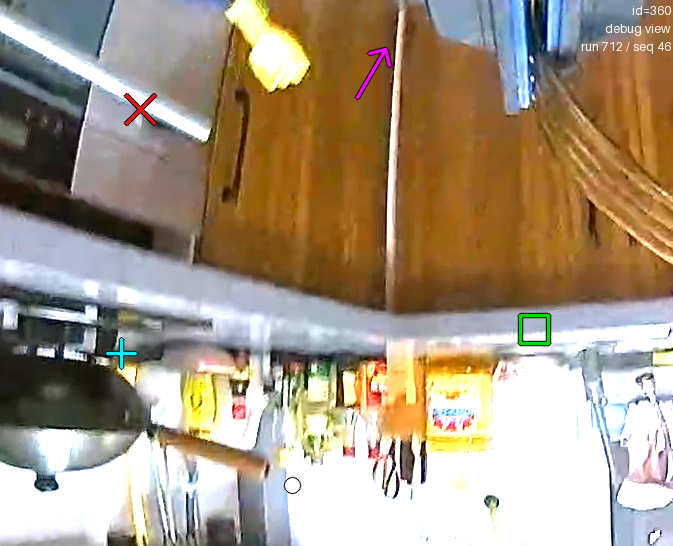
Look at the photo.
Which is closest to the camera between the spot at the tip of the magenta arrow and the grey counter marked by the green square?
grey counter marked by the green square
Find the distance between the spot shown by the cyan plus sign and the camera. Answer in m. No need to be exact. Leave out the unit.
1.3
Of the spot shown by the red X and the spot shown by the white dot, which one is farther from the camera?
spot shown by the white dot
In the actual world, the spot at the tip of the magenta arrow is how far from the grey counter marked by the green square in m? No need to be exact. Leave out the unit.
0.6
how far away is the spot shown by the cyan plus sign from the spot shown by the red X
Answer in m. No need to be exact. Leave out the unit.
0.7
